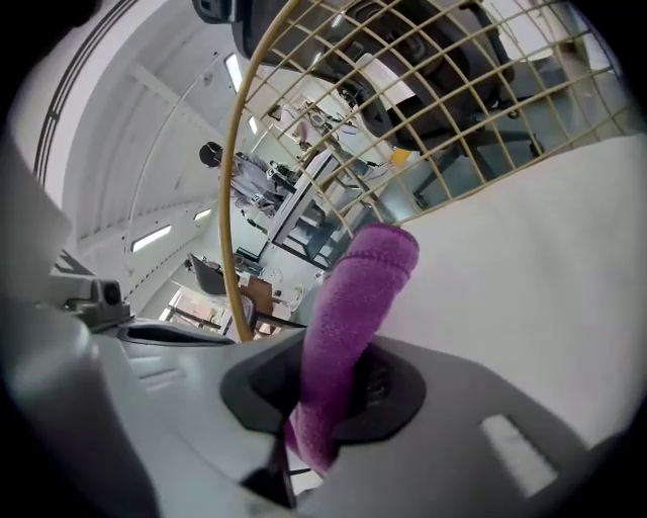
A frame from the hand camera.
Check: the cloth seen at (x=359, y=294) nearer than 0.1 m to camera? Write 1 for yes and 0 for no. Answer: 1
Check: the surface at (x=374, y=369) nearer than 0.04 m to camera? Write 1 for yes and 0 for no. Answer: 0
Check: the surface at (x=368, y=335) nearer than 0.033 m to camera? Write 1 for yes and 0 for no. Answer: 0
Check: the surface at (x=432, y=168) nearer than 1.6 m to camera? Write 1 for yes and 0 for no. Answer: 1
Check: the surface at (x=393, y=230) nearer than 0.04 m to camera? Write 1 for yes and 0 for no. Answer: 0
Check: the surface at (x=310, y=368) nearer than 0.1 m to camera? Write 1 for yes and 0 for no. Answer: 1
